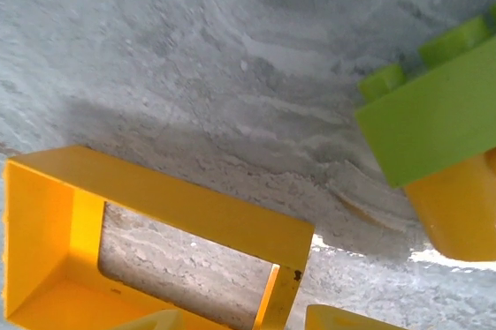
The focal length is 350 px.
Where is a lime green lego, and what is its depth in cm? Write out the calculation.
Pixel: (427, 123)
Opposite edges: (430, 41), (490, 148)
Size in pixels = √((490 - 430)² + (148 - 41)²) = 123 px
Actual size ≈ 2.5 cm
Depth = focal length · actual size / size in pixels = 350 · 2.5 / 123 = 7.1 cm
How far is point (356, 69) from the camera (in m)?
0.097
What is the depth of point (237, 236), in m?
0.094
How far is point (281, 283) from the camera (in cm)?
8.9
